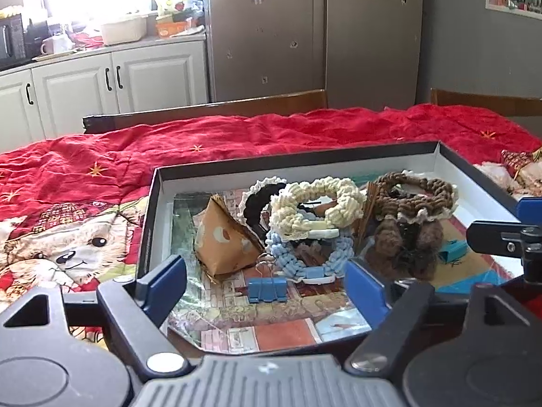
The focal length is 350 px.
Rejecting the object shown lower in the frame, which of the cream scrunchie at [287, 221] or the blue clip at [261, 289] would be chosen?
The cream scrunchie.
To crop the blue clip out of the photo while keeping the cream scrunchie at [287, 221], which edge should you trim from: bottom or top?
Bottom.
